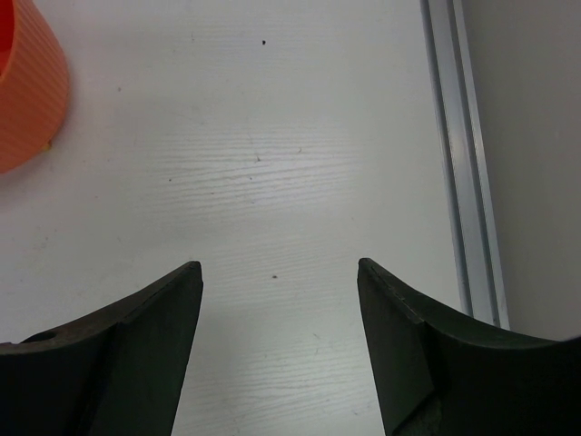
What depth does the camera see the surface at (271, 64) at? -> Around 31.4 centimeters.
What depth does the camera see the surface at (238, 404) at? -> Around 28.8 centimeters.
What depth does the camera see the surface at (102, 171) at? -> Around 27.8 centimeters.
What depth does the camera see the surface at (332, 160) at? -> Around 32.0 centimeters.
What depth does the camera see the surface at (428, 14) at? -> Around 35.7 centimeters.
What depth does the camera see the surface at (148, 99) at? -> Around 28.9 centimeters.
